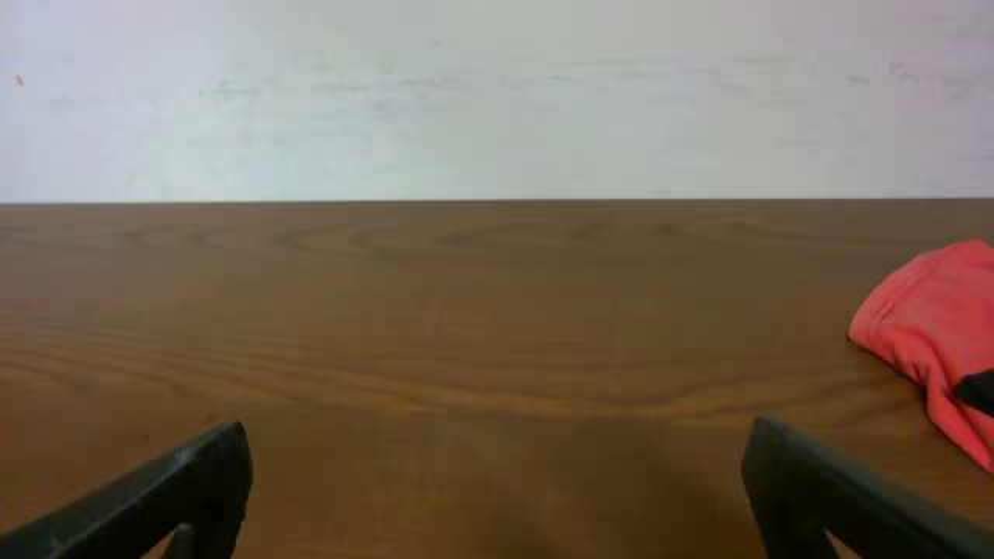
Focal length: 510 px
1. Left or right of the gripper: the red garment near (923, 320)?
right
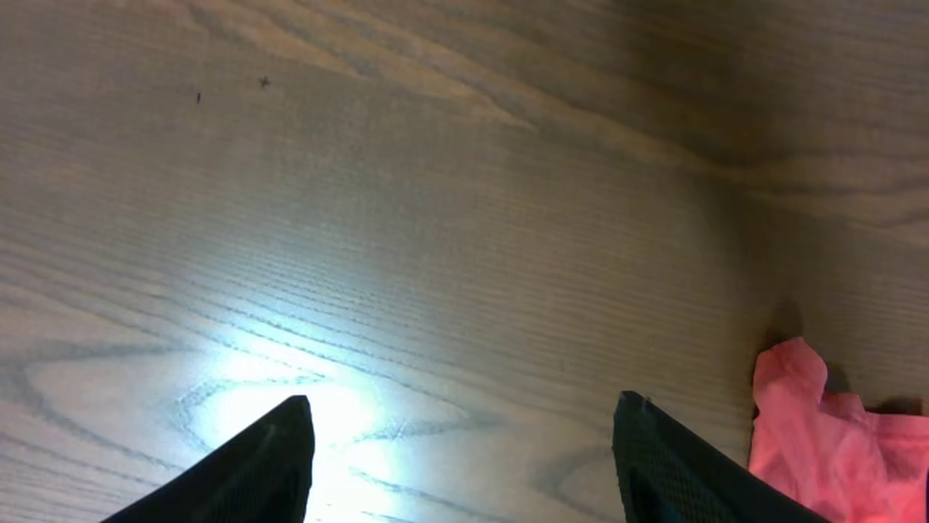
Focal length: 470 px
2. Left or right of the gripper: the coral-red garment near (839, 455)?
right
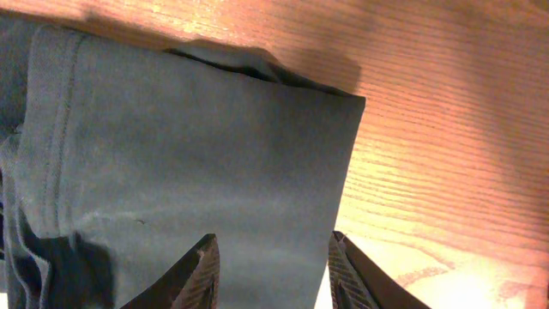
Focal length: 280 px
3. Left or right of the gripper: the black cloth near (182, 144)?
left
